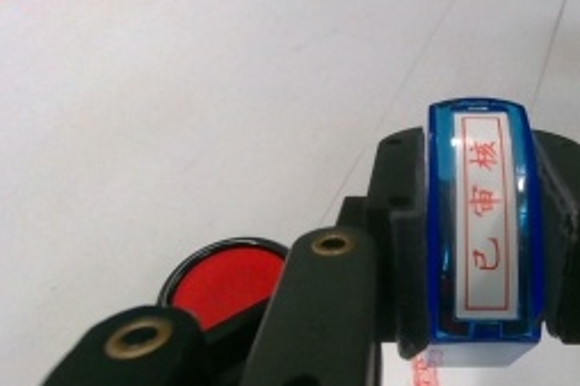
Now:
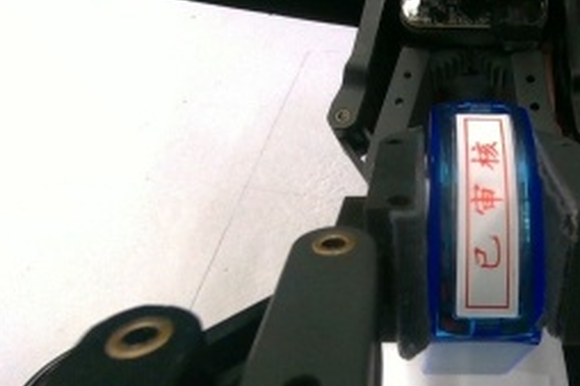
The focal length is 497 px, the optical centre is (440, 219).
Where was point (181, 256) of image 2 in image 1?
[315, 178]
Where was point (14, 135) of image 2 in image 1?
[189, 45]
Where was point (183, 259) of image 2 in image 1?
[317, 180]
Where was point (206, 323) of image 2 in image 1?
hidden
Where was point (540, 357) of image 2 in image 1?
out of view
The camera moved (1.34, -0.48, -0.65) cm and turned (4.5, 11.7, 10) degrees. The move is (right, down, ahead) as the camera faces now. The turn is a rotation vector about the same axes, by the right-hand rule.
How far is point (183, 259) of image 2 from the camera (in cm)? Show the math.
Match in image 1: (317, 180)
Lens distortion: small
Without the rotation = (317, 180) rotated by (-4.5, -11.7, -10) degrees = (201, 250)
Shift in x = 201 - 183 = 18 px
Pixels from centre = 201 - 440 = -239 px
Depth = (focal length · move right - pixels from centre · move ahead) / shift = (497 · 1.34 - (-239) · (-0.65)) / 18 = (665.98 - 155.35) / 18 = 510.63 / 18 = 28.4 cm
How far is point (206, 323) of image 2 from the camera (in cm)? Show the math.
Match in image 1: hidden, so can't triangulate
Estimated depth ≈ 25.1 cm
